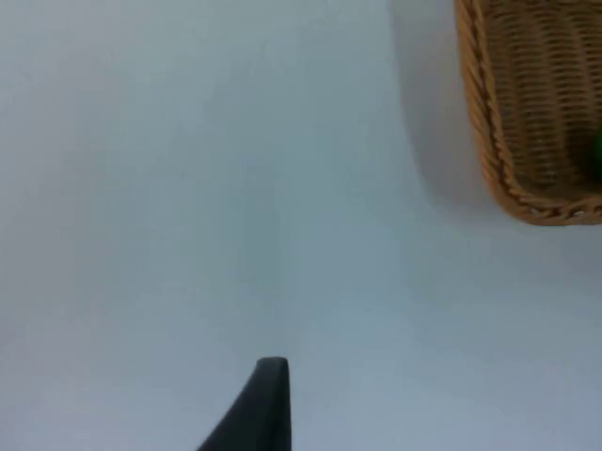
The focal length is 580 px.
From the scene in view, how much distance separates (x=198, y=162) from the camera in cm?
37.4

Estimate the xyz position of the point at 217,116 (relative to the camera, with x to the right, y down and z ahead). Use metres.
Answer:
(-0.058, -0.079, 0.383)

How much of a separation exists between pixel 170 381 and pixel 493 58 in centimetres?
29.9

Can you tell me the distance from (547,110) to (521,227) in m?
0.083

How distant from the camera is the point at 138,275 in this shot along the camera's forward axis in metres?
0.352

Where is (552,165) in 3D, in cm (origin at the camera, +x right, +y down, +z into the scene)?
(16.4, -4.6, 38.5)

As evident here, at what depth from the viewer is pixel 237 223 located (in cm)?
36.6

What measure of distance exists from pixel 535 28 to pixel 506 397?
0.831 ft

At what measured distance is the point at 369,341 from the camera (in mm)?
354

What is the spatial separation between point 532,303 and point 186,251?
0.221 m

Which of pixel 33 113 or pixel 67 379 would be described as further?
pixel 33 113

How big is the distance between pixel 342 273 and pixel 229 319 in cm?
7.6

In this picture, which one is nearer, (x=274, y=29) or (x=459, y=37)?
(x=459, y=37)

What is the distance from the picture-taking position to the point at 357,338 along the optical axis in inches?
13.94

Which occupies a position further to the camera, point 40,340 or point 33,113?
point 33,113

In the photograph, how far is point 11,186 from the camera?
35.9 cm

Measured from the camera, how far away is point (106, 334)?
1.119 feet

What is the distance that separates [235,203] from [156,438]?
147mm

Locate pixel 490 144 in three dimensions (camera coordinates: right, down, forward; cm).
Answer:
(10.7, -5.3, 33.4)

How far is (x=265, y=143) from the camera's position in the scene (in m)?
0.382

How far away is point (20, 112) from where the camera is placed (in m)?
0.371
